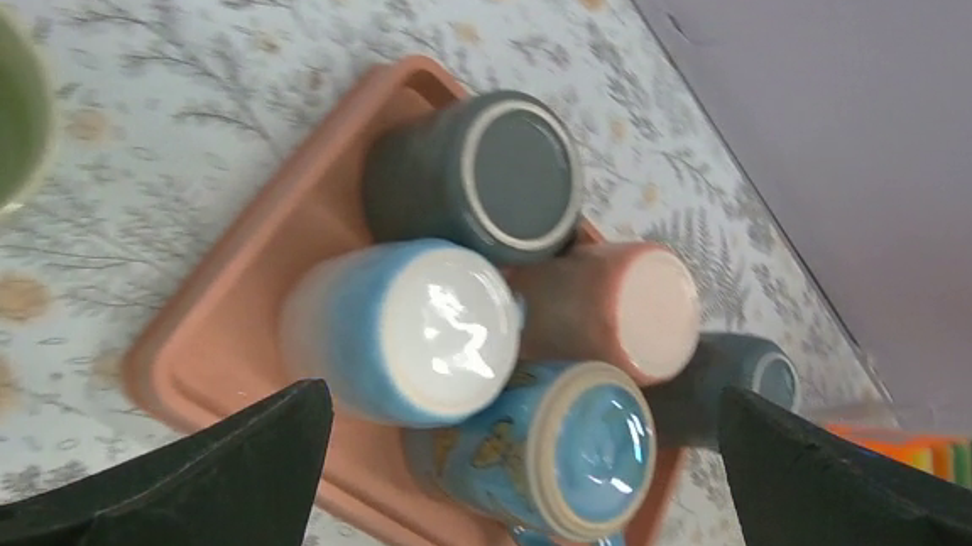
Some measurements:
Estimate the actual length of the dark grey mug seen at (482, 176). [meters] Just the number.
Answer:
0.116
Next: the pink mug seen at (614, 303) or the pale green mug seen at (27, 110), which is closer to the camera?
Answer:
pale green mug
Estimate the true distance between the pink mug seen at (614, 303) and the dark grey mug seen at (482, 176). [meters] Just the number.
Answer:
0.102
Can you tell how far the dark grey mug seen at (482, 176) is from the camera, in meters? Just the number.
Answer:
0.301
How wide does the dark grey mug seen at (482, 176) measure, in meters? Just the number.
Answer:
0.070
